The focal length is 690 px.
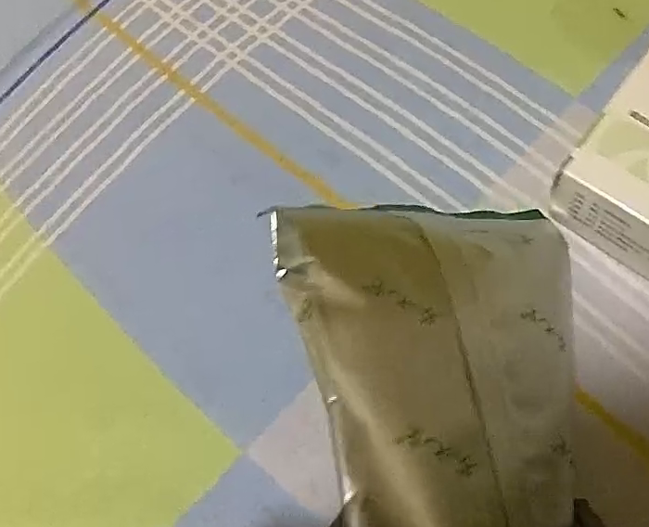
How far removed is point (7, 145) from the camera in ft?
0.768

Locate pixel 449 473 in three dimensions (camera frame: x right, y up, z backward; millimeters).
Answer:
(20, -34, -109)

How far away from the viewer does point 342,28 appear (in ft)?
0.748

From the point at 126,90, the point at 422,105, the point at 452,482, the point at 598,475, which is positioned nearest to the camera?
the point at 452,482

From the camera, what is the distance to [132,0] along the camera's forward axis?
0.824ft

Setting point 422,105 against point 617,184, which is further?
point 422,105

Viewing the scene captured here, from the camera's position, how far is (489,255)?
13.4 centimetres

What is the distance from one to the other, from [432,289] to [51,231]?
14.3 cm

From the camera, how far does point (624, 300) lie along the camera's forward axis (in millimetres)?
176

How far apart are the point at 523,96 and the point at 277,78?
0.260 ft

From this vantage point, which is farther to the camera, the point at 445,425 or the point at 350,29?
the point at 350,29

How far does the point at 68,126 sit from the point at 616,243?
185mm

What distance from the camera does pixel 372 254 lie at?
0.128m

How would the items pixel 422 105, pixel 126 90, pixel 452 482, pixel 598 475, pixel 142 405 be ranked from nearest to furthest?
pixel 452 482 → pixel 598 475 → pixel 142 405 → pixel 422 105 → pixel 126 90

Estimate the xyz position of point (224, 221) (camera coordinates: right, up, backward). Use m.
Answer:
(-0.030, 0.013, -0.206)

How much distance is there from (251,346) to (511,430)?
0.090 metres

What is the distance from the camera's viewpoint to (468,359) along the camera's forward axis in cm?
12.0

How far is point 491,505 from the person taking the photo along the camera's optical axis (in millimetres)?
108

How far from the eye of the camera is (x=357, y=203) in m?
0.200

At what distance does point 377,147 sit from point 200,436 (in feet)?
0.321

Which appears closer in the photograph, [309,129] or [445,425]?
[445,425]

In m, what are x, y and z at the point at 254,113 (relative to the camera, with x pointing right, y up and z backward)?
(-0.023, 0.048, -0.219)

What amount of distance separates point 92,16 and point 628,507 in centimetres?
25.2
